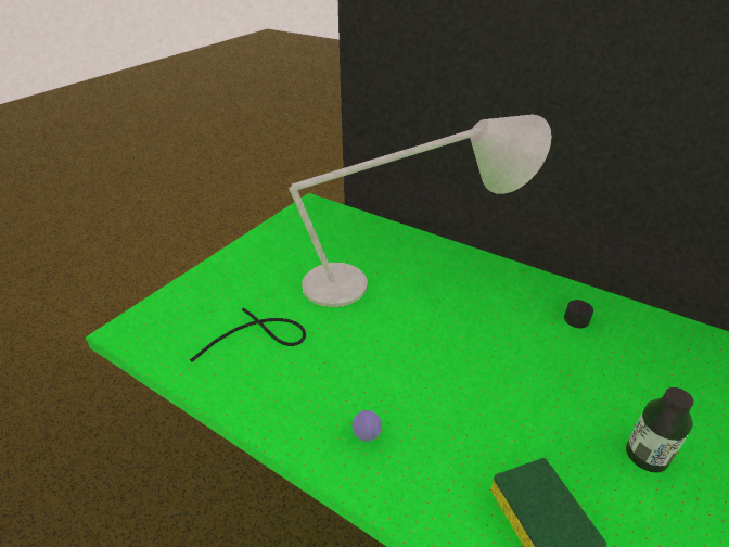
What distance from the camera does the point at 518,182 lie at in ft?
2.798

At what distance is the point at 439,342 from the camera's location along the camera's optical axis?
836 mm

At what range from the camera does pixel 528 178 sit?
2.765ft

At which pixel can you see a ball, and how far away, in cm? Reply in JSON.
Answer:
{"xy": [367, 425], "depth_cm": 66.5}

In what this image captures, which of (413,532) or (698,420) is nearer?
(413,532)

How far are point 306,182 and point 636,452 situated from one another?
0.591m

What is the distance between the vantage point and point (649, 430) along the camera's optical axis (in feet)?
2.040

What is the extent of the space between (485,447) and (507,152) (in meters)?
0.460

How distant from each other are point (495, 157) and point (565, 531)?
21.66 inches

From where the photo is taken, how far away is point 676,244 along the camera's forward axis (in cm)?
98.6

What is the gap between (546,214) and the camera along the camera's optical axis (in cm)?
110.4

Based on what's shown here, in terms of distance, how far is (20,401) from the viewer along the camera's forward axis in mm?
1727

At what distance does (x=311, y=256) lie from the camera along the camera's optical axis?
103.1 cm

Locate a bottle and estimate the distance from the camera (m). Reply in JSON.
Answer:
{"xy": [661, 430], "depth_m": 0.608}

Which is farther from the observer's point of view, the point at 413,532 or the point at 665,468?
the point at 665,468

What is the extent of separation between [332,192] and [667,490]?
7.993 feet

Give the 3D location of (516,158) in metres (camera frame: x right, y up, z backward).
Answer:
(0.248, 0.186, -0.834)

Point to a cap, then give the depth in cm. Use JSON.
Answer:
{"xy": [578, 314], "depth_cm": 84.7}

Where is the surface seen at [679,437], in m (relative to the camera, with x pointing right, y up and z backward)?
(0.372, -0.194, -0.606)
